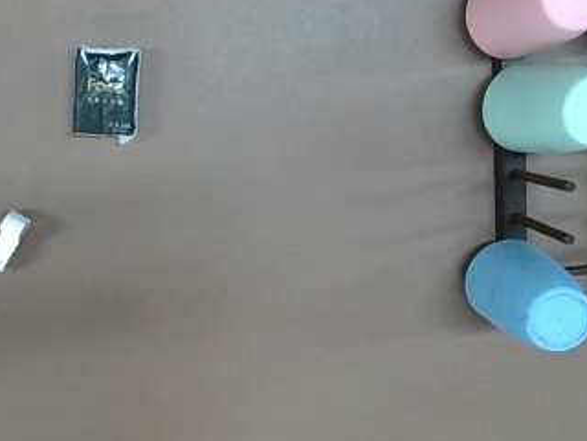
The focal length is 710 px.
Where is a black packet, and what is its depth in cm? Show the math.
Position in the image: (109, 94)
Edges: (104, 136), (108, 48)
Size in pixels = sqrt((108 - 104)^2 + (136 - 48)^2) = 88 px
Actual size: about 7.4 cm
Distance = focal length * actual size / size in pixels = 710 * 7.4 / 88 = 59.7 cm
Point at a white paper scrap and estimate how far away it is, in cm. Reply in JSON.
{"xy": [8, 241], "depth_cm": 62.2}
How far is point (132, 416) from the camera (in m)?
0.686
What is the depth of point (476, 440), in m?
0.690
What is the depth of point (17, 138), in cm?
63.8
